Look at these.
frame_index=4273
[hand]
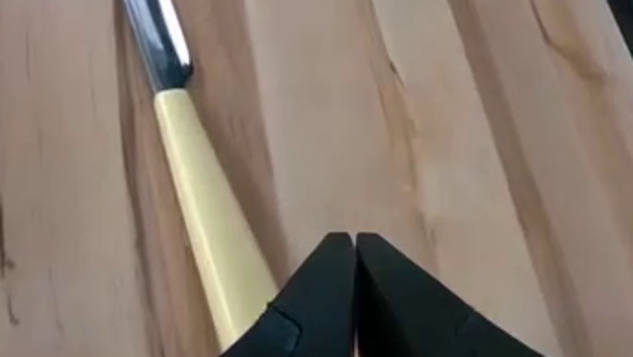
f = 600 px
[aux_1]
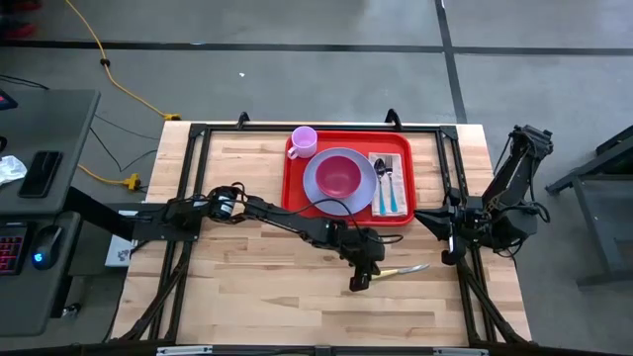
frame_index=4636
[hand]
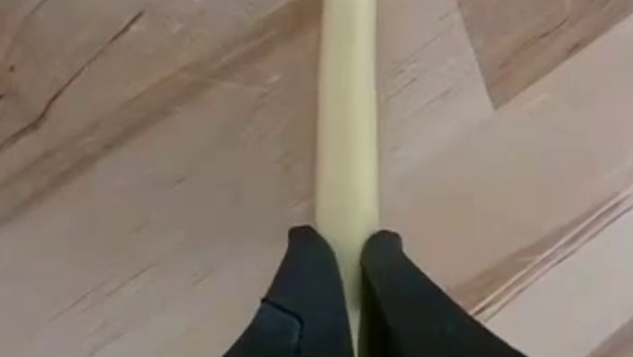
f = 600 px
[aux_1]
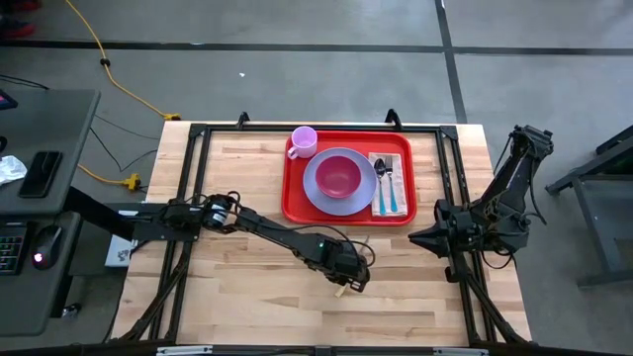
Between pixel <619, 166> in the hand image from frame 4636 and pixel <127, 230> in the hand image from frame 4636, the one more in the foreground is pixel <127, 230> in the hand image from frame 4636.
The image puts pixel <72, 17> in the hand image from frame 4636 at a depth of 3 inches.
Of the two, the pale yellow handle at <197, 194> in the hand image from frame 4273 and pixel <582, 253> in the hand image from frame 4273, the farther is pixel <582, 253> in the hand image from frame 4273.
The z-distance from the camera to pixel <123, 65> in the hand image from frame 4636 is 3 inches.
